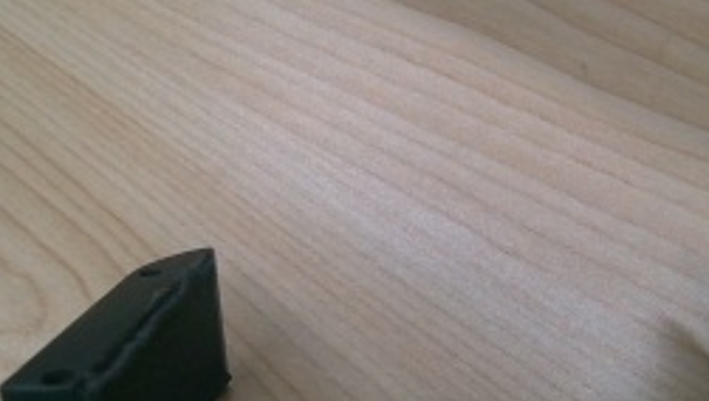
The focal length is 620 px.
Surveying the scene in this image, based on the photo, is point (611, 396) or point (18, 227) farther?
point (18, 227)

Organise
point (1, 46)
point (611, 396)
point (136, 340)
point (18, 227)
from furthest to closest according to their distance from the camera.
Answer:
point (1, 46), point (18, 227), point (611, 396), point (136, 340)

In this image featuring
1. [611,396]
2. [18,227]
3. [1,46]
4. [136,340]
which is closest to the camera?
[136,340]

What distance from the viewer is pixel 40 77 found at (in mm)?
143

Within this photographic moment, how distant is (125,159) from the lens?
0.129 meters

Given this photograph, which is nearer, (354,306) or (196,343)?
(196,343)

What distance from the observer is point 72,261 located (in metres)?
0.118

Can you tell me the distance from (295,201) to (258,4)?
5.6 cm

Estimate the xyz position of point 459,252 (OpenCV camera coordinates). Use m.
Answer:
(0.020, 0.010, 0.112)

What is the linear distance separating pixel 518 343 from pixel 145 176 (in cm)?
7.9

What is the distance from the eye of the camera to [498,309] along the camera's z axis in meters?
0.106

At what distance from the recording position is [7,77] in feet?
0.472

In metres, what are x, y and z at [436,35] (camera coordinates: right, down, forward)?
(0.019, -0.038, 0.141)

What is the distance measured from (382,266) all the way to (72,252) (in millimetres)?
58

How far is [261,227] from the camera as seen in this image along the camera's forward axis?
11.9cm

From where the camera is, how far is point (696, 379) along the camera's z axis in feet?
0.315

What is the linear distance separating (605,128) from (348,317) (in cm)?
6.6

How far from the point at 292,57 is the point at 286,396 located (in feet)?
0.246

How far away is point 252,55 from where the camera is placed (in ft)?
0.466

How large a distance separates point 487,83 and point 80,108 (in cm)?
8.7

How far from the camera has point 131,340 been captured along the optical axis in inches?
2.58

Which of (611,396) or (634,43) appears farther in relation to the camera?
(634,43)

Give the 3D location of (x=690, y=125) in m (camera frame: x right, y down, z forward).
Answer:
(0.070, -0.016, 0.123)
